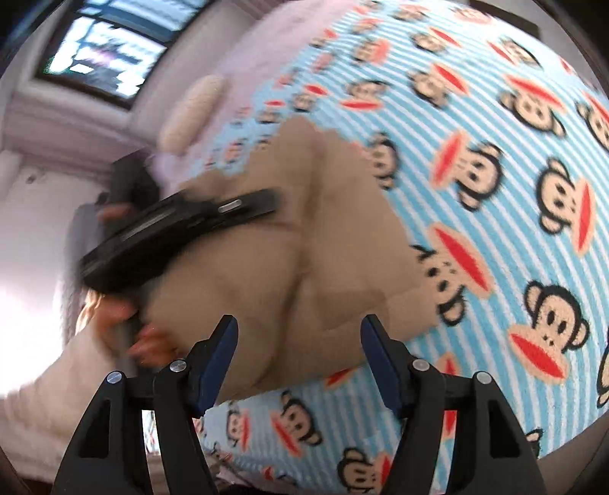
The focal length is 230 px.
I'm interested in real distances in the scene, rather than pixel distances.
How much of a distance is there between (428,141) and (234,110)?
53.3 cm

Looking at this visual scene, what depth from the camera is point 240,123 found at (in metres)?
0.48

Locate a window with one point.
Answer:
(106,49)

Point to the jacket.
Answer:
(266, 266)

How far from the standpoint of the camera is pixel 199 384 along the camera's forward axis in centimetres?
6.8

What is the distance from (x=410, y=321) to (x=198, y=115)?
0.80 meters

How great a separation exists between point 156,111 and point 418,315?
2.19 metres

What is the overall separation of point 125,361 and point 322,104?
1.320 ft

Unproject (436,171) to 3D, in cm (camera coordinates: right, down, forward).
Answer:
(13.4, -8.6, 18.8)

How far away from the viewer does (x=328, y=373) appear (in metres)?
0.19

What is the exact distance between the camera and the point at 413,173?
20.5 centimetres

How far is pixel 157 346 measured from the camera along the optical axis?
0.388 ft

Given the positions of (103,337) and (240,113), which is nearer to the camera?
(103,337)

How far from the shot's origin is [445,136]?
18.3cm

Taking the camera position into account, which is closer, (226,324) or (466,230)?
(226,324)

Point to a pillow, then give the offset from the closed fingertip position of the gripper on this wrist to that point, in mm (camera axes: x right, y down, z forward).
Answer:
(190, 110), offset (-352, -522, 459)

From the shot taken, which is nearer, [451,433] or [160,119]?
[451,433]

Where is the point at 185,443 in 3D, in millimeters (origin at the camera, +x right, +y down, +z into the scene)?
(-30, 49, 43)

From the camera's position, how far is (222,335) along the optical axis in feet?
0.32

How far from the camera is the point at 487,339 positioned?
130mm
